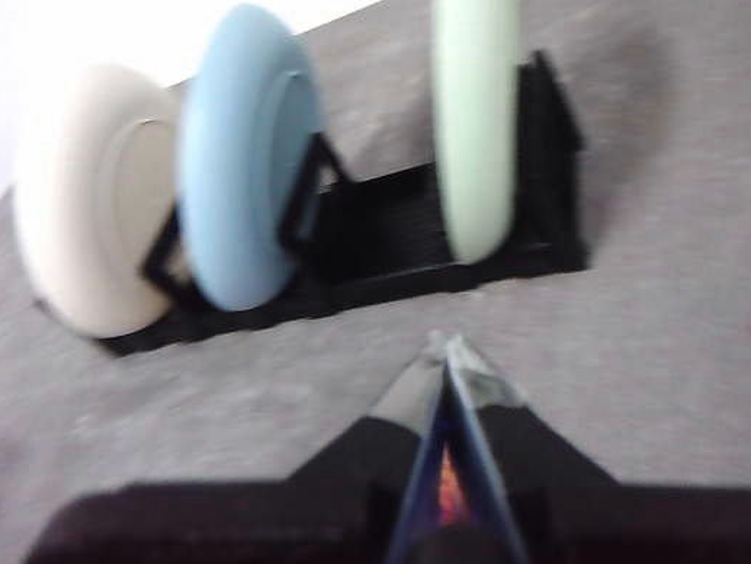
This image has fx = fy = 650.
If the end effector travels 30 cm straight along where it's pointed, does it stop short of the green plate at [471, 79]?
Nope
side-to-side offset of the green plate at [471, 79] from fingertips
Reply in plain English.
Roughly 1.1 cm right.
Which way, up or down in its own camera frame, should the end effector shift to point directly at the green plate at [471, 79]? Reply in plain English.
Go up.
